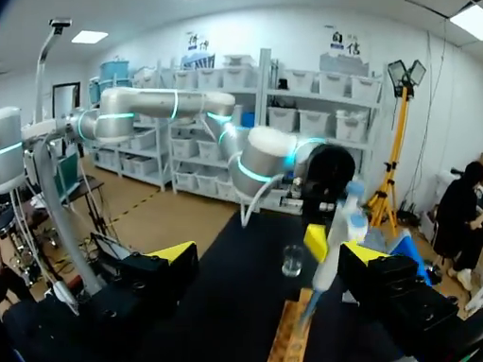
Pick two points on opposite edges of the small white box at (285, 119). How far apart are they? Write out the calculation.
Real span ≈ 25.3 cm
Edges: (269, 118), (295, 120)
Span in pixels = √((295 - 269)² + (120 - 118)²) = 26 px
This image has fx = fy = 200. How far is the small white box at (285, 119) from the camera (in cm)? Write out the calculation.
Depth = focal length · real span / span in pixels = 200 · 25.3 / 26 = 194.6 cm
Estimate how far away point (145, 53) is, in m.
2.507
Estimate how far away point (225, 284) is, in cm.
51.2
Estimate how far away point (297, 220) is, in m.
0.866
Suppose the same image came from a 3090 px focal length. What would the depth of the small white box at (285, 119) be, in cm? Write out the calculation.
Depth = focal length · real span / span in pixels = 3090 · 25.3 / 26 = 3006.8 cm
